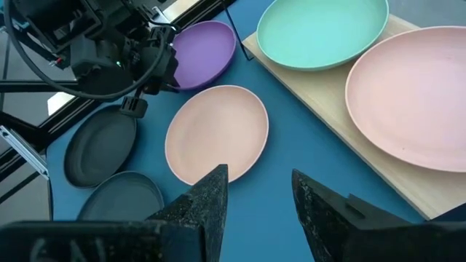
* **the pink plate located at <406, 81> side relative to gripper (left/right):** right
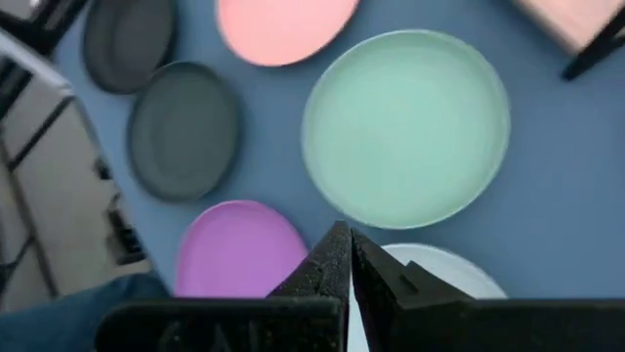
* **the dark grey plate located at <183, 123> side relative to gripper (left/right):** left
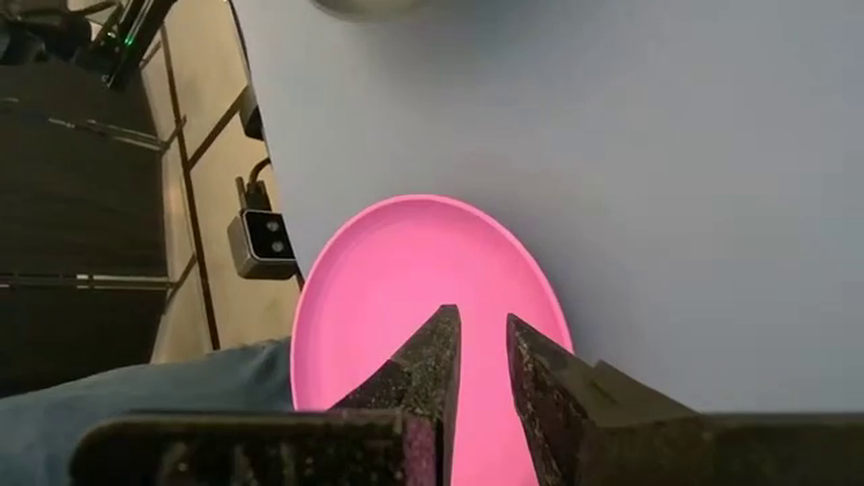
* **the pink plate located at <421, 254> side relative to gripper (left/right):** left
